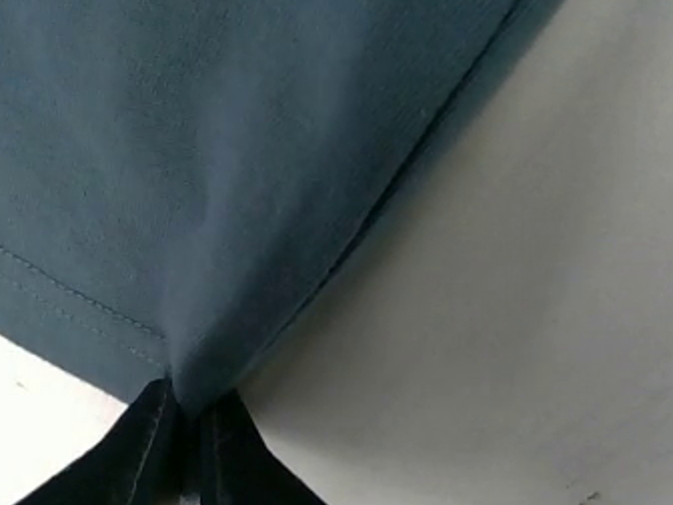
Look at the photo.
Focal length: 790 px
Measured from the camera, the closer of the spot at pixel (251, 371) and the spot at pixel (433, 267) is the spot at pixel (433, 267).
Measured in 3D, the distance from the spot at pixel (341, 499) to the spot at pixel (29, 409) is 0.075 metres.
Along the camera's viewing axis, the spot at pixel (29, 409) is 0.169 metres out.
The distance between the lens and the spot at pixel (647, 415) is 0.116 metres.
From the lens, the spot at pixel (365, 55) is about 0.103 metres away.
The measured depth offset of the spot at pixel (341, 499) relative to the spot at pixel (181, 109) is 0.029 metres.
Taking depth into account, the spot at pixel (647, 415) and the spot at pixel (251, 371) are 0.063 metres apart.
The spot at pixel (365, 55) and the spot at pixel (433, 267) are 0.032 metres apart.
